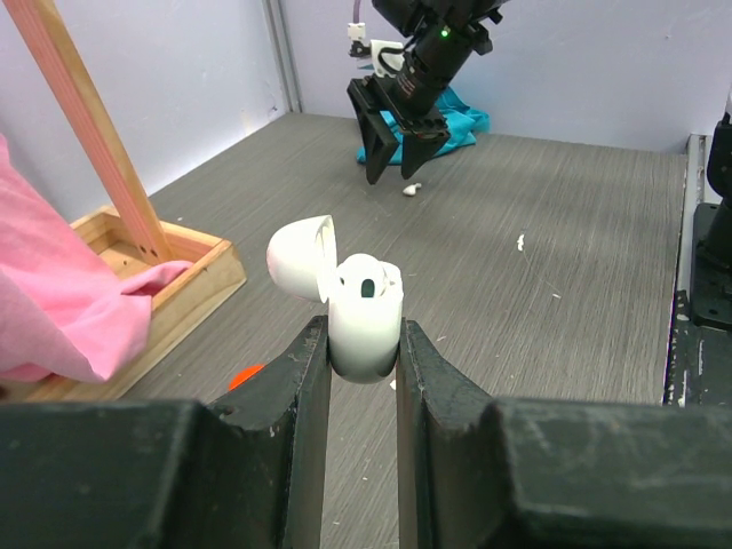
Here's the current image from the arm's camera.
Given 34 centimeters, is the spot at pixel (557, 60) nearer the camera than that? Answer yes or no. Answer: No
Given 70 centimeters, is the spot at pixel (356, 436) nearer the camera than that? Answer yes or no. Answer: Yes
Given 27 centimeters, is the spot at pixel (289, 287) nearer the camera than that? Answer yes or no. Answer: Yes
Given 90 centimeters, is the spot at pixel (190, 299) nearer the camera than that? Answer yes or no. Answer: Yes
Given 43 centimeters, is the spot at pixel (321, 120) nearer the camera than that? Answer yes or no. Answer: No
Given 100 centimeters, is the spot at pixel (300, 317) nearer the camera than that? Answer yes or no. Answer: Yes
